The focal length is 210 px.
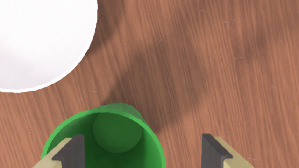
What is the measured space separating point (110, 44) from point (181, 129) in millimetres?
134

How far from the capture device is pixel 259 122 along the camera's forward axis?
0.865 ft

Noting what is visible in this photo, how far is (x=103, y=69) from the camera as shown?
0.249 meters

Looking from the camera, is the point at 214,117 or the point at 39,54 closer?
the point at 39,54

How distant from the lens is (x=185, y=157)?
0.864ft

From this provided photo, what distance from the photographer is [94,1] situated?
19.6 centimetres

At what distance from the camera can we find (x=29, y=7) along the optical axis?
0.235 meters

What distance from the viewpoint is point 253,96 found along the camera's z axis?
260 millimetres

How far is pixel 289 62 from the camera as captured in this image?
0.259 meters

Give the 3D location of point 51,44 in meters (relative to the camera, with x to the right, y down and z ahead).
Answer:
(-0.112, -0.045, 0.240)

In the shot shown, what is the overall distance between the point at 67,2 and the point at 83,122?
0.443 ft

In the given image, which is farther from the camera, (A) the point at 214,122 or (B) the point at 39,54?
(A) the point at 214,122

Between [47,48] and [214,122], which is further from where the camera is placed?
[214,122]

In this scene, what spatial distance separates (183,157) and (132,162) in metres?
0.072

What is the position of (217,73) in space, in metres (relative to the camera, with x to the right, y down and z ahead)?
(0.083, -0.012, 0.256)

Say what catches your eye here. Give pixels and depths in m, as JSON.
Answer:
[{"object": "bowl", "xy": [42, 40], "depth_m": 0.239}, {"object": "cup", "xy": [111, 138], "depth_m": 0.253}]

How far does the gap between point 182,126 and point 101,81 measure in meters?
0.113

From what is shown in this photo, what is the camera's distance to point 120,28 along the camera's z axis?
0.246m
